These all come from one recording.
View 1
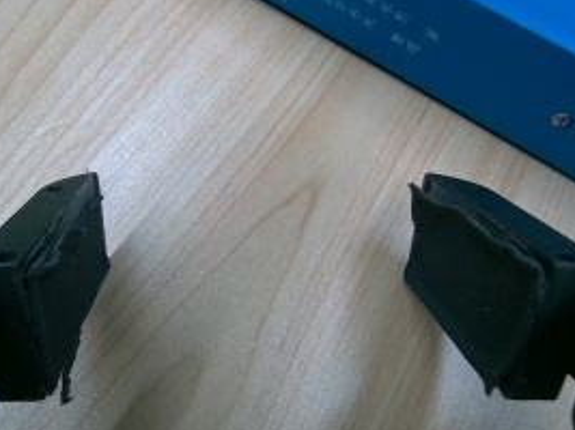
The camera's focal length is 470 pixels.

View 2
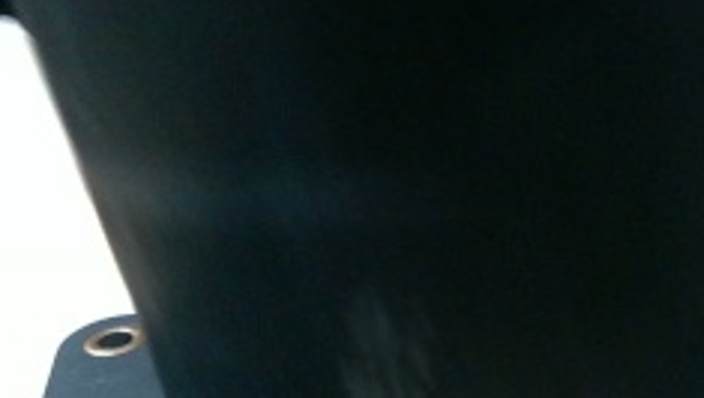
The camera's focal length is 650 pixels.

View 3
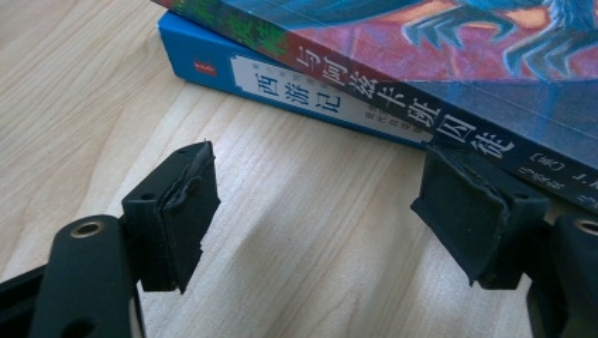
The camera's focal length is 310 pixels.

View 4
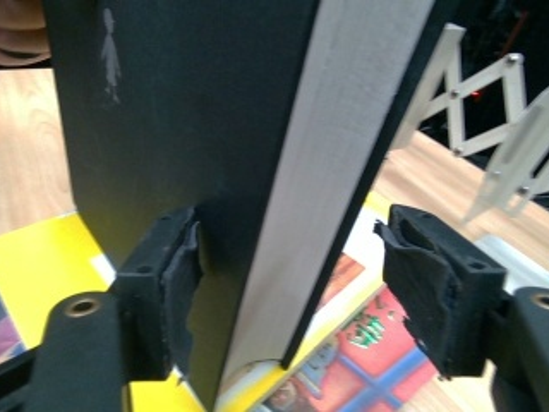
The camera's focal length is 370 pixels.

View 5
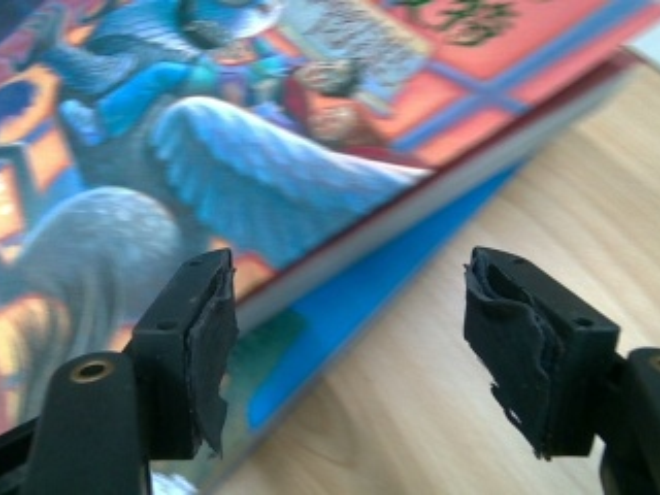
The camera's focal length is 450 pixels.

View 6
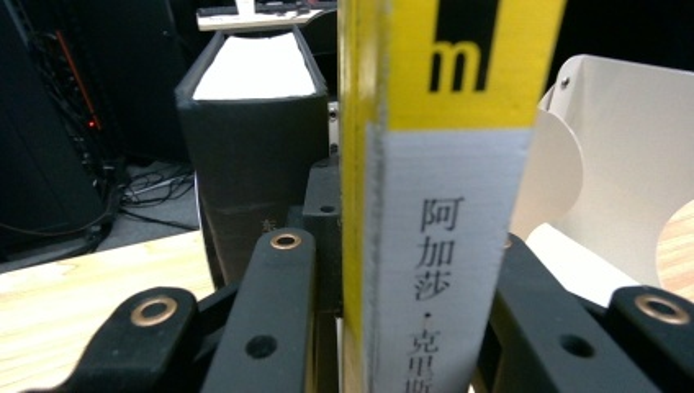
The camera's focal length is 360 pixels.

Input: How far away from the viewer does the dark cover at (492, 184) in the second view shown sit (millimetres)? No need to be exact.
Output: 43mm
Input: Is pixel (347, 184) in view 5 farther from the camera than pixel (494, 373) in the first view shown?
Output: Yep
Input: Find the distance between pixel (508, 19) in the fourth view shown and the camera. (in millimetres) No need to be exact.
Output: 1742mm
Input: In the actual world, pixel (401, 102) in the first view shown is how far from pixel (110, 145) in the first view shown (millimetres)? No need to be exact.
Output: 77mm
